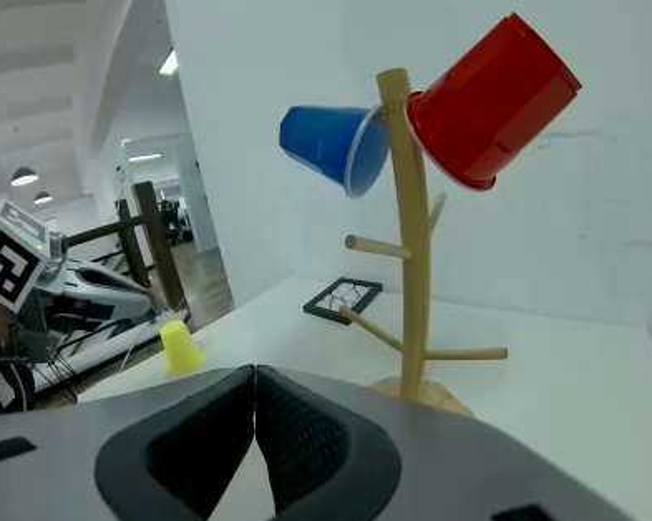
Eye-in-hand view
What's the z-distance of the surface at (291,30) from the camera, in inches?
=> Approx. 17.7 inches
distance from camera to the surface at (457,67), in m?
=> Approx. 0.109 meters
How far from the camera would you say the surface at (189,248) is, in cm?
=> Approx. 470.3 centimeters
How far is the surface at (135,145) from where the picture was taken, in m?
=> Approx. 3.274 meters
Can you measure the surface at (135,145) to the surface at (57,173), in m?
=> Approx. 1.795 meters
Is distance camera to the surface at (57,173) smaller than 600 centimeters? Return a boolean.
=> True
